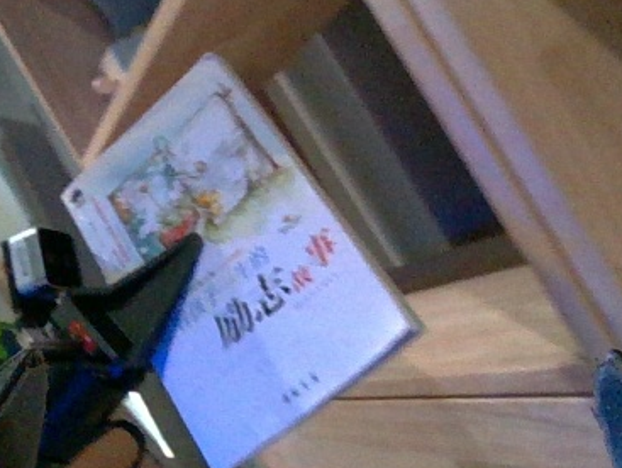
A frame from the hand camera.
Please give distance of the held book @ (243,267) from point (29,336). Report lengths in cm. 13.6
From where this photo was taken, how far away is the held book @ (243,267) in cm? 37.3
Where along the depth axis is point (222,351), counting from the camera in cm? 36.9
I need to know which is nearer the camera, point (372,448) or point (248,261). point (248,261)
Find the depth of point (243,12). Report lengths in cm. 56.3
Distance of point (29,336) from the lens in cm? 38.7
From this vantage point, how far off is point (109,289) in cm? 38.9
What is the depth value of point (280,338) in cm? 35.4
